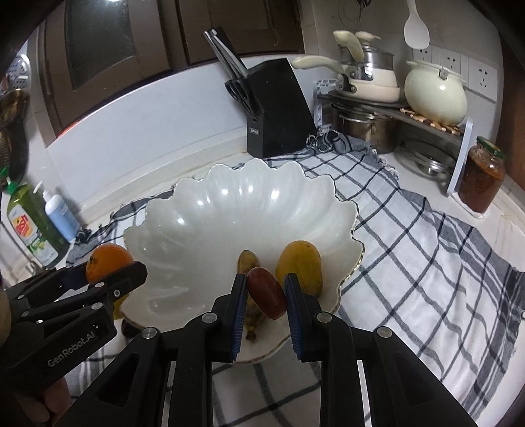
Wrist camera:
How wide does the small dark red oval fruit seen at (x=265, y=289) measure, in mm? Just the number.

18

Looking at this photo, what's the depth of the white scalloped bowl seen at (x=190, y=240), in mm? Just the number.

288

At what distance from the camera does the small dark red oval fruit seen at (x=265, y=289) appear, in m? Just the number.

0.109

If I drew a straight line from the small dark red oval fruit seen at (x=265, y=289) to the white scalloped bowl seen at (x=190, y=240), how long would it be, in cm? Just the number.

21.1

